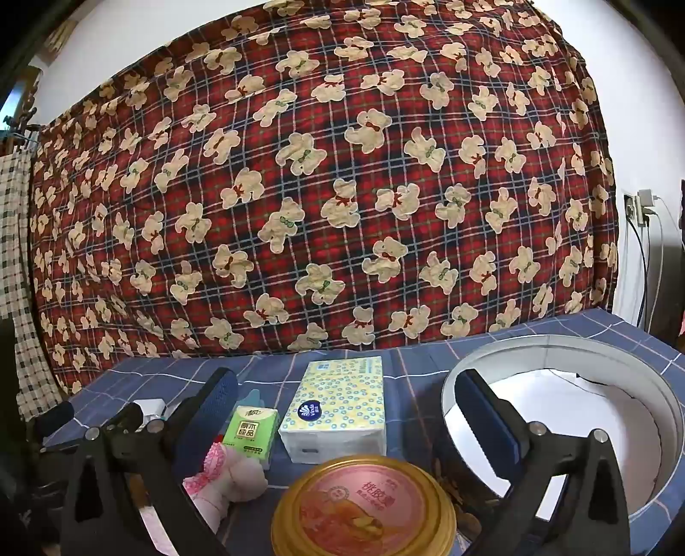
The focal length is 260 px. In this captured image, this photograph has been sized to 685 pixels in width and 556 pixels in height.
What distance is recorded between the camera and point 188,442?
6.3 centimetres

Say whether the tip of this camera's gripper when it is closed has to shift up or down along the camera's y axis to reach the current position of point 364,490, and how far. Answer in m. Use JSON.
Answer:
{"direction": "down", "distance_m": 0.088}

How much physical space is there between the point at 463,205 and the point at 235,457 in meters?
0.464

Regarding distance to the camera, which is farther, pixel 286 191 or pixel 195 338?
pixel 195 338

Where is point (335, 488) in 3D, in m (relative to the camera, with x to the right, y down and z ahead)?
(-0.006, 0.126, 0.137)

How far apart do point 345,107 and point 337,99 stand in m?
0.023

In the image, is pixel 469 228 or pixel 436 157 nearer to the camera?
pixel 436 157

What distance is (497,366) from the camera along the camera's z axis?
282mm

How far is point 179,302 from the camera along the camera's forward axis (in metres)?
0.417

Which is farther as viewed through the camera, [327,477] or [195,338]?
[195,338]

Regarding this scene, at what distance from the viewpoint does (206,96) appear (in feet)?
1.106

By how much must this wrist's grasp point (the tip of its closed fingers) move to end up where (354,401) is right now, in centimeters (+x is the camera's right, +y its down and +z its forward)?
(0.7, 6.3, 10.2)

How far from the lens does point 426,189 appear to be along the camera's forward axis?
1.259 feet

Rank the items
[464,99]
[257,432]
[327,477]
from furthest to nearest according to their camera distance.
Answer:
[464,99], [257,432], [327,477]

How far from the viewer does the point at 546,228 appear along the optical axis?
39.7cm

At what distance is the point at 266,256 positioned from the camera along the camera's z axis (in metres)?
0.400

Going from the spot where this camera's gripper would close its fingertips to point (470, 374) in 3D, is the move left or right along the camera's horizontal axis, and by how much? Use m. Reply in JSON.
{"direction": "right", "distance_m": 0.048}

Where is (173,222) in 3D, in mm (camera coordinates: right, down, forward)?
(-301, -126, 375)

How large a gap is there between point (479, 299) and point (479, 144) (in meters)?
0.285

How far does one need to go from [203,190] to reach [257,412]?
349 millimetres

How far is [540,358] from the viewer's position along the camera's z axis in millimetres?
272

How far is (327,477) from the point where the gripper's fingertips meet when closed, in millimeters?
90

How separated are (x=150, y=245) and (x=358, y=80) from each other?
468 mm

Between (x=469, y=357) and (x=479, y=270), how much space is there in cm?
22.8

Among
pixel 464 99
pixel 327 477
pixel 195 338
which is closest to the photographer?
pixel 327 477

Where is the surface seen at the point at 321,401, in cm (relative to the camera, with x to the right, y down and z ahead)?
(-2.3, 10.3, 23.7)

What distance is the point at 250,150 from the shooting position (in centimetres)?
35.0
